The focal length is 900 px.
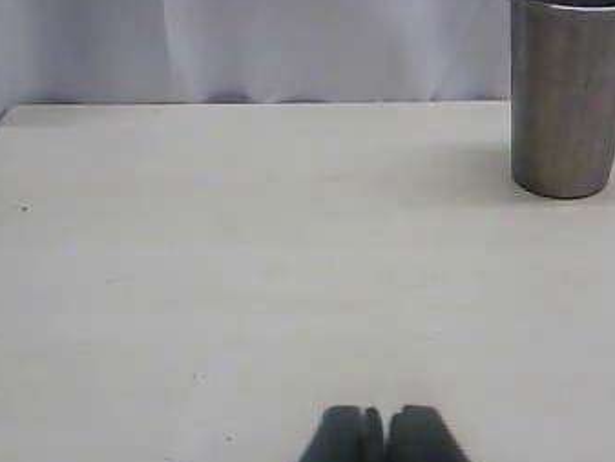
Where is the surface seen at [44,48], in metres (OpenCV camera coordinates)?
(-0.185, -0.129, 0.671)

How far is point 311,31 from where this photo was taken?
657mm

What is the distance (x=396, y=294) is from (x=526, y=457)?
0.417 ft

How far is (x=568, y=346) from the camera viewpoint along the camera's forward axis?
1.364 feet

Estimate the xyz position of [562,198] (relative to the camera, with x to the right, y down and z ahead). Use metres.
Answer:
(0.156, -0.020, 0.540)

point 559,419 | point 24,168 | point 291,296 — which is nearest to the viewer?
point 559,419

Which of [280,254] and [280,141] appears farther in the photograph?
[280,141]

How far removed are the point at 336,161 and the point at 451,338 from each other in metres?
0.204

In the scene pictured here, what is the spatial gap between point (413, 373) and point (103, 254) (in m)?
0.198

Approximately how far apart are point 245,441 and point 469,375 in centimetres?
10.5

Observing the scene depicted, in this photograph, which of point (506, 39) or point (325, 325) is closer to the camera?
point (325, 325)

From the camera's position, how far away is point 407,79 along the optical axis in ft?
2.206

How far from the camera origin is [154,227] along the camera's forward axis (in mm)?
533

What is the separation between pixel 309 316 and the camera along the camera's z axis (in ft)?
1.473

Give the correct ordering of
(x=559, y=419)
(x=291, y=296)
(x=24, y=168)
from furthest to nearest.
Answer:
(x=24, y=168)
(x=291, y=296)
(x=559, y=419)

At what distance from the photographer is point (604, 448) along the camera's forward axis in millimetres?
357

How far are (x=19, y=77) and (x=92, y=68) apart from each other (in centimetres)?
5.1

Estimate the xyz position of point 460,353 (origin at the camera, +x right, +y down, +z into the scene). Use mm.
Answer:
(72, 58, 416)

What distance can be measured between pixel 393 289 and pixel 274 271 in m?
0.066

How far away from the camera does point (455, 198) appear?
54.7cm

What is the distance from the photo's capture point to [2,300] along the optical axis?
18.73 inches

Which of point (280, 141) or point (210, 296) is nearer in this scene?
point (210, 296)

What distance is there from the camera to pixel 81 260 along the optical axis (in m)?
0.505
